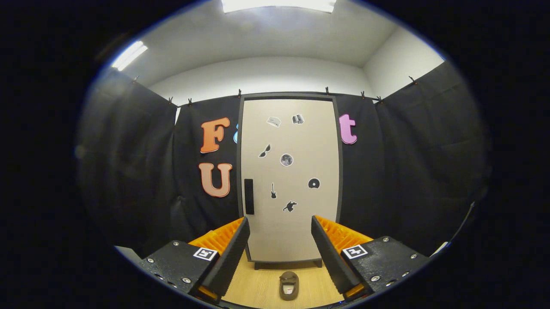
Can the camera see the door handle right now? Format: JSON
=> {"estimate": true}
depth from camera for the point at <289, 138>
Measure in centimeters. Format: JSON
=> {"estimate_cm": 47.6}
